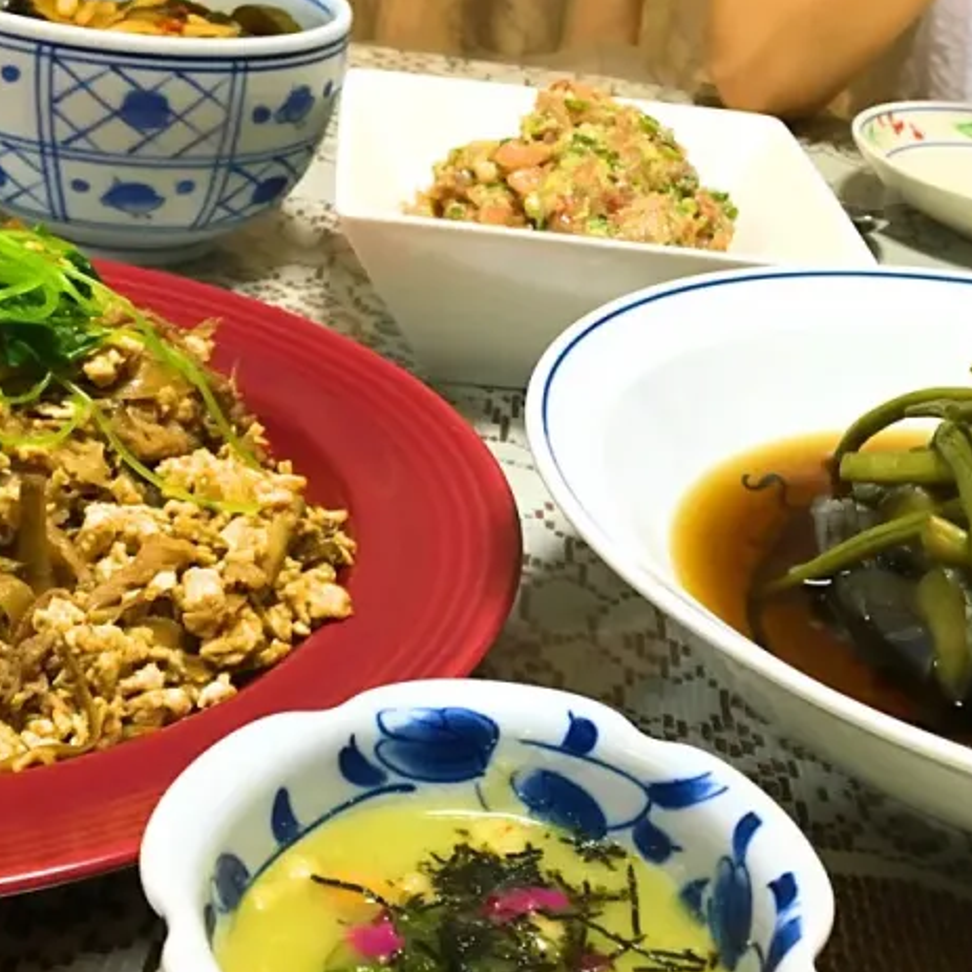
Depth reading at point (347, 851)?
1) 82.9 centimeters
2) 44.8 centimeters
3) 24.2 centimeters
2) 44.8 centimeters
Depth of the white square dish located at (544, 273) from the viewer?
1) 14.1 centimeters
2) 63.0 centimeters
3) 29.8 centimeters
4) 6.7 centimeters
2) 63.0 centimeters
How far is the white bowl with blue floral rim located at (118, 91) from point (3, 370)?
1) 22.5 centimeters
2) 14.4 centimeters
2) 14.4 centimeters
How far off is point (456, 544) from whoever took this picture?
1) 145.9 centimeters
2) 88.7 centimeters
3) 54.0 centimeters
3) 54.0 centimeters
Need to know if the white bowl with blue floral rim located at (118, 91) is further from the camera than point (3, 370).
1) Yes
2) No
1) Yes
What is the direct line distance between point (456, 544) and the white square dish located at (544, 273)?
1) 20.4 centimeters
2) 12.2 centimeters
2) 12.2 centimeters
I'd like the distance from the camera to point (903, 565).
1) 30.5 centimeters
2) 54.3 centimeters
2) 54.3 centimeters
What's the length of the vector from point (903, 565) to point (347, 851)?
1) 48.9 centimeters
2) 24.6 centimeters
3) 17.5 centimeters
4) 34.7 centimeters
3) 17.5 centimeters
